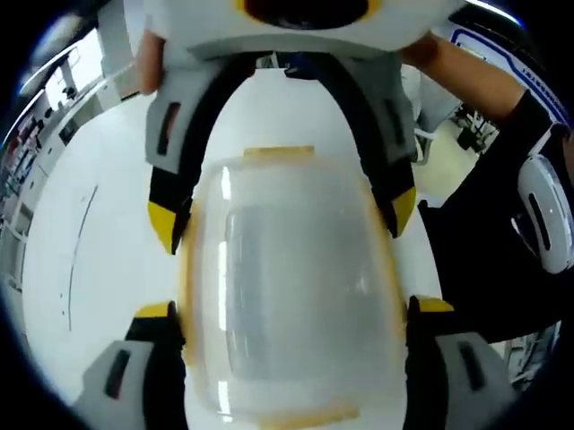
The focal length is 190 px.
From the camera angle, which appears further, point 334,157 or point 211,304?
point 334,157

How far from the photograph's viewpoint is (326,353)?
144 millimetres

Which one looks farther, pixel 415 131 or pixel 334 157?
pixel 415 131

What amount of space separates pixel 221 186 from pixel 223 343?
184 mm

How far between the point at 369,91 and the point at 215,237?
0.194 meters

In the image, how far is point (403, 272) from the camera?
186mm

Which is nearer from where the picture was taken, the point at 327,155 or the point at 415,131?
the point at 327,155

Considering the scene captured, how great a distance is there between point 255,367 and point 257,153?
203 millimetres

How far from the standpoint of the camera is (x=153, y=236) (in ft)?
0.622

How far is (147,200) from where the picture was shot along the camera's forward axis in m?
0.214

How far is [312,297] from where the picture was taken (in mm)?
173

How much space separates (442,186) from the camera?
123.9 centimetres

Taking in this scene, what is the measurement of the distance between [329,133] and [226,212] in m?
0.214

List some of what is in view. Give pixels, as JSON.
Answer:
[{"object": "white bench", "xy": [89, 269]}]

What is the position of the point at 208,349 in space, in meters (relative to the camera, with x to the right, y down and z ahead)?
(-0.082, 0.134, 0.137)

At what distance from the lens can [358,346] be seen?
0.483ft

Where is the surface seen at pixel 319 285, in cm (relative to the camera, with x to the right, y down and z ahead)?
(2.8, 7.1, 17.9)

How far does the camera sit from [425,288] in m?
0.176
